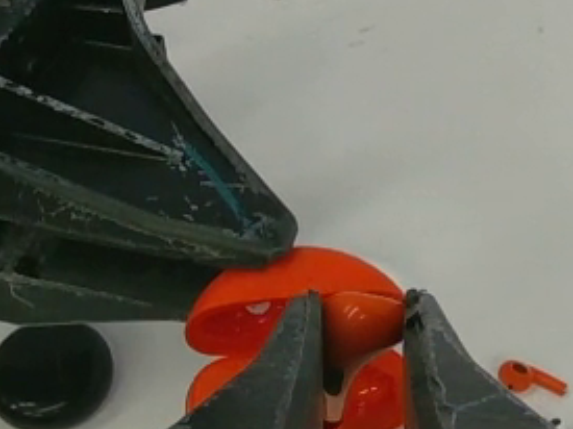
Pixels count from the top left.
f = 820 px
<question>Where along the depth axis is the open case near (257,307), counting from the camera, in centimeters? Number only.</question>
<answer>16.7</answer>
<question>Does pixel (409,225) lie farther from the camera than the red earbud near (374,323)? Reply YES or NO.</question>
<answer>YES.</answer>
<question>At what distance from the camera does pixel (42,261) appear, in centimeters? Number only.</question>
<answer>19.6</answer>
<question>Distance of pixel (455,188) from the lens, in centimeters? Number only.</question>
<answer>42.1</answer>
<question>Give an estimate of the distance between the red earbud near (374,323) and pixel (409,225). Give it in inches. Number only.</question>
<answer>10.7</answer>
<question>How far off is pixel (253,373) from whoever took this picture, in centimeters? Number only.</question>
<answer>10.4</answer>
